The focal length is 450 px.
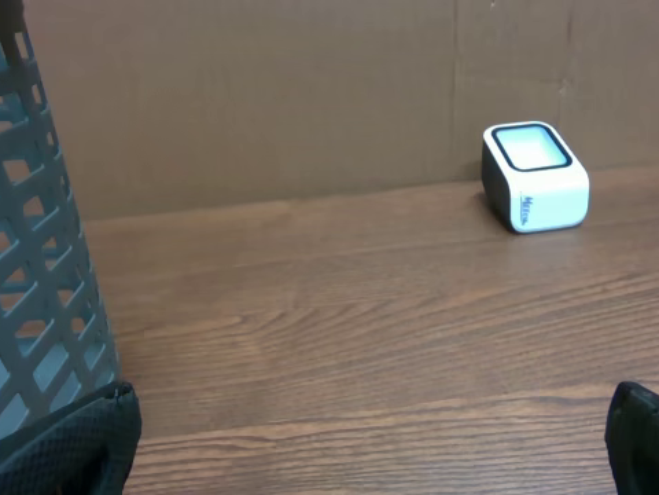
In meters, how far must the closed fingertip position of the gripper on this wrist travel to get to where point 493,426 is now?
0.220

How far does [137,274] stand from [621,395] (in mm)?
489

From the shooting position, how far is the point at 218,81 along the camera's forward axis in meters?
0.565

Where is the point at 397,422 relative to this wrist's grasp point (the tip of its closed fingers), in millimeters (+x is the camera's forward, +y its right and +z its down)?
(193, 38, 80)

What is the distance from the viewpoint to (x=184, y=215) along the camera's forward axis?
24.37 inches

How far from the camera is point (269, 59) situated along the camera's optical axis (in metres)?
0.551

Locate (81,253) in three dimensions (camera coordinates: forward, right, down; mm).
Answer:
(257, -136, 3)

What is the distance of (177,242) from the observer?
0.550 meters

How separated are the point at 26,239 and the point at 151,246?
0.344 meters

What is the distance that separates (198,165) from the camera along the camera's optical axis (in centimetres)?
61.8

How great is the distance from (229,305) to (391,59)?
1.163 ft

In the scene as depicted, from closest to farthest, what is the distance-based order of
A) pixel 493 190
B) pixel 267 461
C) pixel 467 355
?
pixel 267 461, pixel 467 355, pixel 493 190

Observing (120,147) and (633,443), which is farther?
(120,147)

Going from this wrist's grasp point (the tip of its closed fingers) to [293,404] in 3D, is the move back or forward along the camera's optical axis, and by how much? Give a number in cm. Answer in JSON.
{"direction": "forward", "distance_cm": 21.7}

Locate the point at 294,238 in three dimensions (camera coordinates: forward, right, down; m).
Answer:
(0.526, -0.040, -0.010)

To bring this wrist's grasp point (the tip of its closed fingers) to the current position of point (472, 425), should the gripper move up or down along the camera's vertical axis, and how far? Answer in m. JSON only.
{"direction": "down", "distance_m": 0.080}

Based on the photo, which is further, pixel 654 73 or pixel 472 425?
pixel 654 73

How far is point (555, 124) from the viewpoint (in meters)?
0.580

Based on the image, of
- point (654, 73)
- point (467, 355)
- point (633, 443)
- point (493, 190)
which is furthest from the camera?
point (654, 73)

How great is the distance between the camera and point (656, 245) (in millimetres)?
422

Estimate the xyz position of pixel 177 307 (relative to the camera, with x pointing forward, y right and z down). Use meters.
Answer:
(0.434, -0.142, 0.057)

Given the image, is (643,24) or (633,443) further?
(643,24)

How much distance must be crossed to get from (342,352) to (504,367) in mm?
122

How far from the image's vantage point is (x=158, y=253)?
0.531 meters

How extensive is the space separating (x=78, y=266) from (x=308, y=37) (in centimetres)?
40.2

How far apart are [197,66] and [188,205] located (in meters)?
0.188

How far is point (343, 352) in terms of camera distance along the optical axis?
1.149 feet
